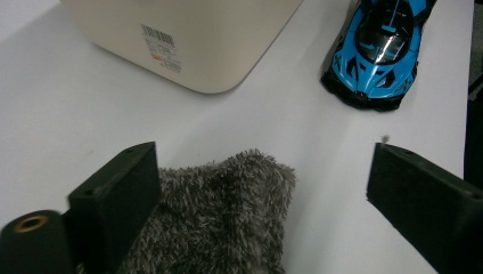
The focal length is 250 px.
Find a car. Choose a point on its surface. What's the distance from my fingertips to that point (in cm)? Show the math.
Where the fingertips would meet: pixel (262, 153), depth: about 11.4 cm
Car: pixel (369, 74), depth: about 19.9 cm
Ahead = object depth - fingertip depth = 19.9 - 11.4 = 8.5 cm
Right of the fingertips: about 9.4 cm
Down from the fingertips: about -5.8 cm
Straight-line distance = sqrt(ahead^2 + right^2 + down^2) = sqrt(8.5^2 + 9.4^2 + (-5.8)^2) = 13.9 cm
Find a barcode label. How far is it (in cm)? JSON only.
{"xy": [152, 32], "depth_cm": 16.3}
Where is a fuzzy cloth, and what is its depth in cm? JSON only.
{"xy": [212, 232], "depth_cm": 12.7}
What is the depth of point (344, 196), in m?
0.172
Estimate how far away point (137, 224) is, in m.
0.078
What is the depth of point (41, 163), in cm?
18.3
